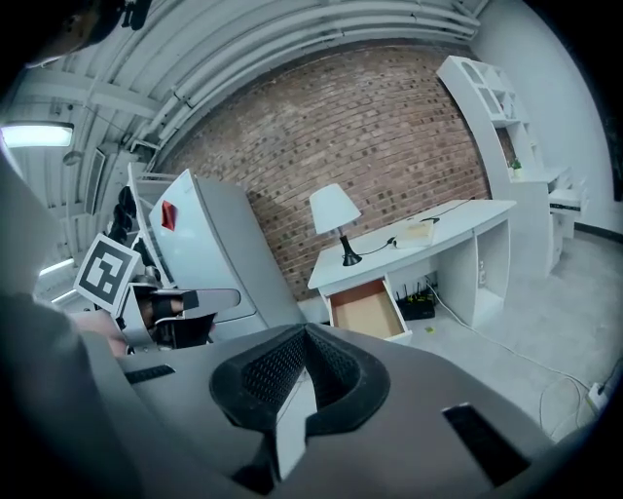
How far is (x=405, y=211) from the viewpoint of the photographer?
1019 mm

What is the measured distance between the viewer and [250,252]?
35.95 inches

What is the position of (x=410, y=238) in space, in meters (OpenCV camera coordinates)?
(0.414, -0.049, 0.532)

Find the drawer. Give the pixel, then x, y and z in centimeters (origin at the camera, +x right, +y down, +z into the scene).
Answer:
(366, 308), at (29.0, 29.4, 68.9)

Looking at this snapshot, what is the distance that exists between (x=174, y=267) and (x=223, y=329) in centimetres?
50.1

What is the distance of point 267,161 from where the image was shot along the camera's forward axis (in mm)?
1084

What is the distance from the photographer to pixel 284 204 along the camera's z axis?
1.156 meters

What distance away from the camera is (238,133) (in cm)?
104.4

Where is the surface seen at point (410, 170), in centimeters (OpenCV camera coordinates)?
(79.0, -62.7, 93.4)

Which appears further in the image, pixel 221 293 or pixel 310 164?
pixel 310 164

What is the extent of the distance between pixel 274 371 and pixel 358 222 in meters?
1.150

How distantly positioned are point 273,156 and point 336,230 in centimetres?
79.9

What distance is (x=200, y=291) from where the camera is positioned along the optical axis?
0.144 meters

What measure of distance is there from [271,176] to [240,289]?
0.904 metres

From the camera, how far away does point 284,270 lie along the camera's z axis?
1.302m

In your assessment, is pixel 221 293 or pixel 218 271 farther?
pixel 218 271

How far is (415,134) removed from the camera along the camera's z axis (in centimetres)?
84.5
